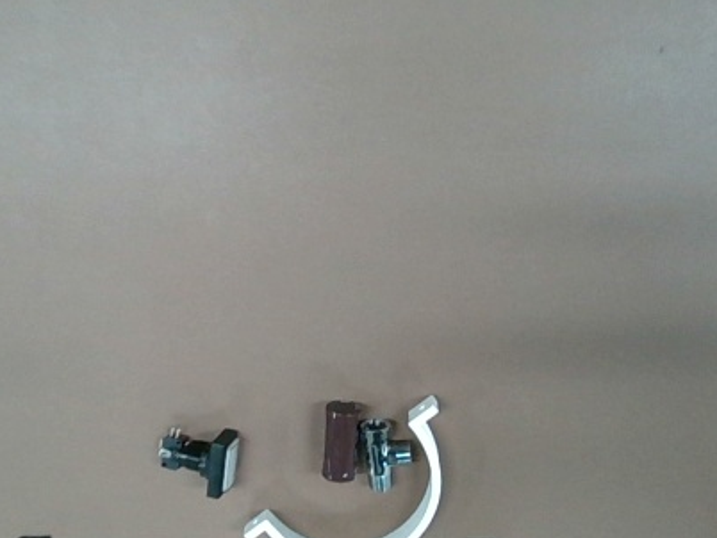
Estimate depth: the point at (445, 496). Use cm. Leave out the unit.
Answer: 57.9
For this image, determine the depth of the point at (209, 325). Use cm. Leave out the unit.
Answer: 55.3
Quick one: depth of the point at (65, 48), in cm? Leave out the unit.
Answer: 51.6
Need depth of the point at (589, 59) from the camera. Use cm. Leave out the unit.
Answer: 52.1
